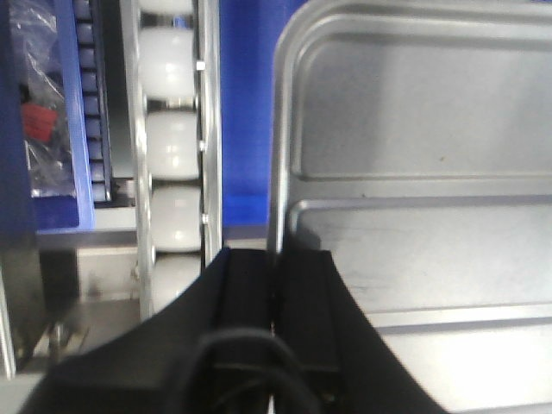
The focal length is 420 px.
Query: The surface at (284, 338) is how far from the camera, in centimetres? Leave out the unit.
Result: 7.7
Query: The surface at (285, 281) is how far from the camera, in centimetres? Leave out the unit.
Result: 9.9
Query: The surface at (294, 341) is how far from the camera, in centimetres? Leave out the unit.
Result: 7.6
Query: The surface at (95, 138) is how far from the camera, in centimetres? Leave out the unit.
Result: 59.7
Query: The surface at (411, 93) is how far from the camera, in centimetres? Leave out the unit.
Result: 11.7
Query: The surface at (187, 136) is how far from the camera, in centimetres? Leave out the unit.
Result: 19.2
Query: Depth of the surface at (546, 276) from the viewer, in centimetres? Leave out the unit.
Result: 14.0
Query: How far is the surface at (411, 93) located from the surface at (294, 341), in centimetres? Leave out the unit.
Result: 7.6
